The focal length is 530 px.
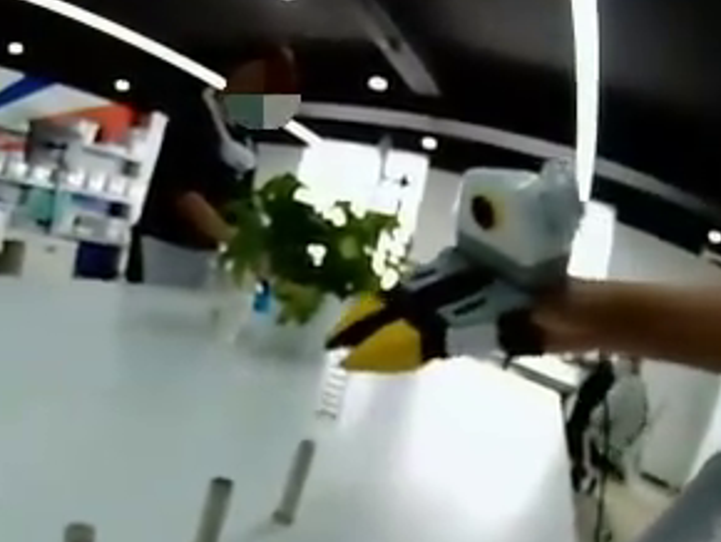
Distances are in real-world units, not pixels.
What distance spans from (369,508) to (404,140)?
17.712 feet

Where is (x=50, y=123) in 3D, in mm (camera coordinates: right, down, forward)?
(-2232, -1293, 3479)

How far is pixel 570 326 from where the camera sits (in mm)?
353

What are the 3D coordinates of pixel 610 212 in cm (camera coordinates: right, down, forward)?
(244.6, -70.7, 473.3)

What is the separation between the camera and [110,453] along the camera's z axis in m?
0.335

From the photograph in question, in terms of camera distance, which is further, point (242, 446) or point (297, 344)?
point (297, 344)

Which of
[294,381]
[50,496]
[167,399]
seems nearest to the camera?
[50,496]

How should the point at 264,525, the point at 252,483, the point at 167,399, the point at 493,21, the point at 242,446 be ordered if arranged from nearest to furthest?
the point at 264,525 → the point at 252,483 → the point at 242,446 → the point at 167,399 → the point at 493,21

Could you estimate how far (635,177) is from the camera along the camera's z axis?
4318 mm

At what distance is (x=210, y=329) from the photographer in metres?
0.975

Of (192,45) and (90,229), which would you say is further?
(192,45)

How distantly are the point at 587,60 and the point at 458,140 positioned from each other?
8.086 feet

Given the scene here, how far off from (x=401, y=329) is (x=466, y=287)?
0.071 meters

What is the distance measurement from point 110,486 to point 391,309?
21.8cm

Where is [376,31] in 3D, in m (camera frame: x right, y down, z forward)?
(0.241, -1.905, 3.883)

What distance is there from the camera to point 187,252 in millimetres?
1514

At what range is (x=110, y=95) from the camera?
4.901m

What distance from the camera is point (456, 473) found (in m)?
0.551

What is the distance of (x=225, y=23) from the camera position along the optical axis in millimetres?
4194

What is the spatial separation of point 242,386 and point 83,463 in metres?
0.338

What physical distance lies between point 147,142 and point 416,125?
9.236ft

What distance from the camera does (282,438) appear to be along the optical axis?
0.486 metres

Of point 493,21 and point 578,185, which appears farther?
point 493,21
